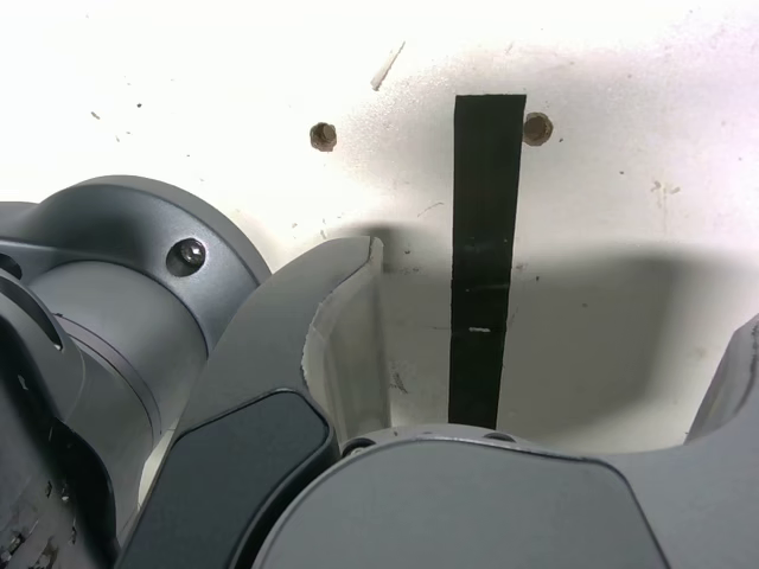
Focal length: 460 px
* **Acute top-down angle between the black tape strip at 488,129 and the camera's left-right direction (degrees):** 87
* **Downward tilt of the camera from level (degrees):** 60
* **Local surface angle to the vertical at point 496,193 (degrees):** 90
